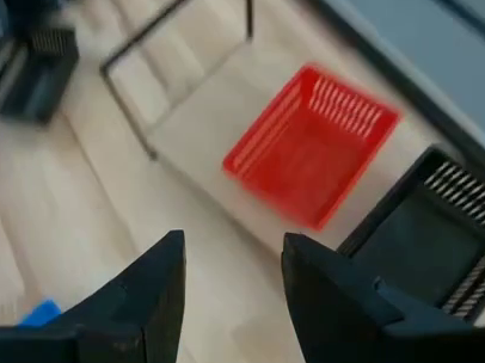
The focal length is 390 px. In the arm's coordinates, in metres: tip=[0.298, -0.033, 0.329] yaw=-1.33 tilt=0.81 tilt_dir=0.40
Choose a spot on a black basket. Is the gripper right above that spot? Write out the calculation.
Black basket: pixel (444, 237)
Where the gripper would land: (263, 330)
Offset right in the picture: about 0.196 m
Offset up in the picture: about 0.089 m
Picture right, in the arm's axes = (cos(yaw), sin(yaw)) = (cos(-1.33), sin(-1.33)) = (0.238, -0.971)
Picture up, in the arm's axes = (-sin(yaw), cos(yaw)) = (0.971, 0.238)
Move = offset right * picture right + offset up * picture up = 0.196 * (0.238, -0.971) + 0.089 * (0.971, 0.238) = (0.133, -0.169) m
Goal = tip + move = (0.298, -0.033) + (0.133, -0.169) = (0.431, -0.202) m
Length of the move = sqrt(0.133^2 + (-0.169)^2) = 0.215 m
Lined up (within 0.02 m)? 0.215 >= 0.02, so no
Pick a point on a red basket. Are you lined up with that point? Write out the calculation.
Red basket: pixel (298, 159)
Where the gripper would land: (263, 330)
Offset right in the picture: about 0.051 m
Offset up in the picture: about 0.182 m
Picture right, in the arm's axes = (cos(yaw), sin(yaw)) = (cos(-1.33), sin(-1.33)) = (0.238, -0.971)
Picture up, in the arm's axes = (-sin(yaw), cos(yaw)) = (0.971, 0.238)
Move = offset right * picture right + offset up * picture up = 0.051 * (0.238, -0.971) + 0.182 * (0.971, 0.238) = (0.189, -0.006) m
Goal = tip + move = (0.298, -0.033) + (0.189, -0.006) = (0.487, -0.039) m
Length of the move = sqrt(0.189^2 + (-0.006)^2) = 0.189 m
Lined up (within 0.02 m)? 0.189 >= 0.02, so no
